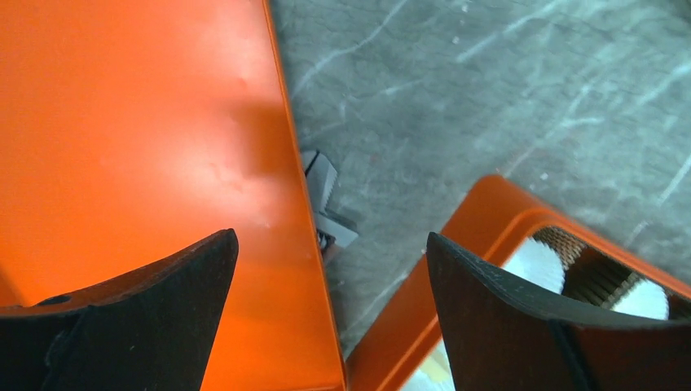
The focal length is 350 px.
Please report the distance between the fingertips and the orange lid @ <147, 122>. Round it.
12 centimetres
